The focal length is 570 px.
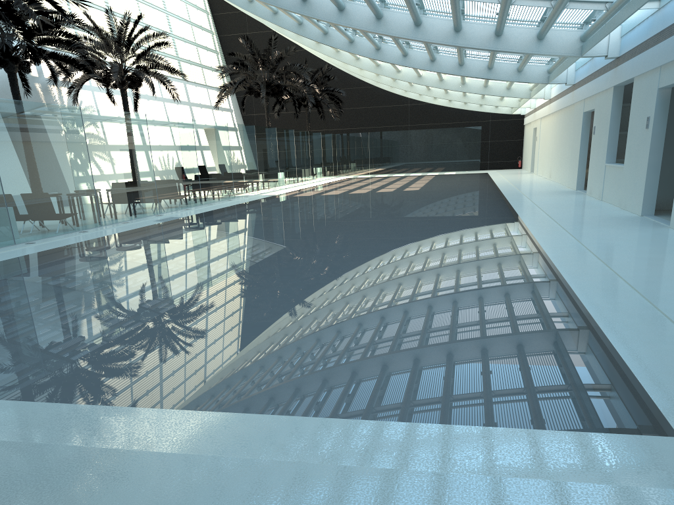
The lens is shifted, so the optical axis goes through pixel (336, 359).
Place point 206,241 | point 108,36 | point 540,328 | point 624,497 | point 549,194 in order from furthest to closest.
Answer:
1. point 108,36
2. point 549,194
3. point 206,241
4. point 540,328
5. point 624,497

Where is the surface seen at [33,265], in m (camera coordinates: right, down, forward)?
(-4.73, -1.45, 8.94)

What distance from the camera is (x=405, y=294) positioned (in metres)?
6.06

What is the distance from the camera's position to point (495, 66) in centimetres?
1900

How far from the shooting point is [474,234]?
10099 millimetres

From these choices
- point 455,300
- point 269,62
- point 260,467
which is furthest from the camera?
point 269,62

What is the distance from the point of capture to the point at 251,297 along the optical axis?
6262mm

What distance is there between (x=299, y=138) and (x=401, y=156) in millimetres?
9923

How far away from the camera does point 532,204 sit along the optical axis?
14.6 meters

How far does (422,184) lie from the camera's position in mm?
25758

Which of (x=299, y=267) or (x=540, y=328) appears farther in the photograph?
(x=299, y=267)

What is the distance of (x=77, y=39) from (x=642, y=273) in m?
18.2

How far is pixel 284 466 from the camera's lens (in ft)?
8.93

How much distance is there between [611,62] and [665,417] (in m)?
14.0

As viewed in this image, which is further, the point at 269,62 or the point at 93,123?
the point at 269,62

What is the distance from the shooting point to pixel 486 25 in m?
13.5

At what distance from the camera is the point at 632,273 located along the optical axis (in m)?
6.37

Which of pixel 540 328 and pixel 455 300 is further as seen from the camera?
pixel 455 300

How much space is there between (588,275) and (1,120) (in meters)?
10.7

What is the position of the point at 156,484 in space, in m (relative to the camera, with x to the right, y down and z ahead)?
(-0.82, 0.57, 2.62)

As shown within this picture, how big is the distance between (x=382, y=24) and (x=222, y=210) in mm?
6742

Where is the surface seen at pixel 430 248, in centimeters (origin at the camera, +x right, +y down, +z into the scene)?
(143, -170, 883)

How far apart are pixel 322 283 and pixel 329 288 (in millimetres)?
315
